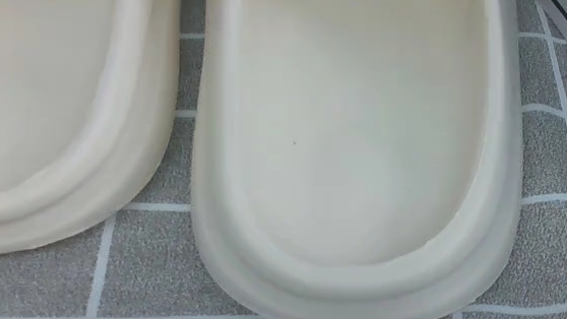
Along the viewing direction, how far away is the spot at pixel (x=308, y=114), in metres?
Roughly 0.272 metres
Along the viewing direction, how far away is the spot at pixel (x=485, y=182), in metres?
Roughly 0.232 metres
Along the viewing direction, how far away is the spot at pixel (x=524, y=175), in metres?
Roughly 0.275 metres
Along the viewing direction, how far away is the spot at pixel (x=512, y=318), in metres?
Roughly 0.239 metres
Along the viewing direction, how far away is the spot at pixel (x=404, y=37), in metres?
Roughly 0.299 metres
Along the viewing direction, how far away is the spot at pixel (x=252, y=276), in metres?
Roughly 0.228 metres
